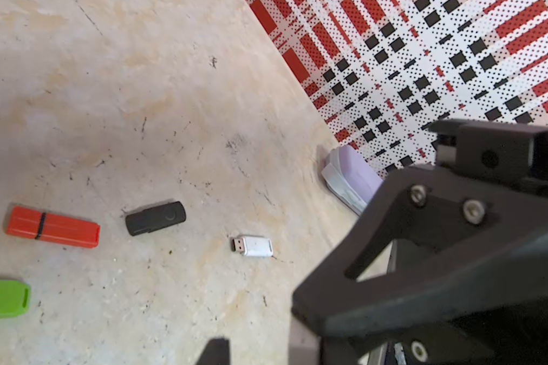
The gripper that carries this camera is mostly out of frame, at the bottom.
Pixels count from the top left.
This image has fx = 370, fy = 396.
(1) what depth is the red usb drive at
Solution: 24.2 cm
(2) The red usb drive, relative to the gripper: left side or right side?
Solution: left
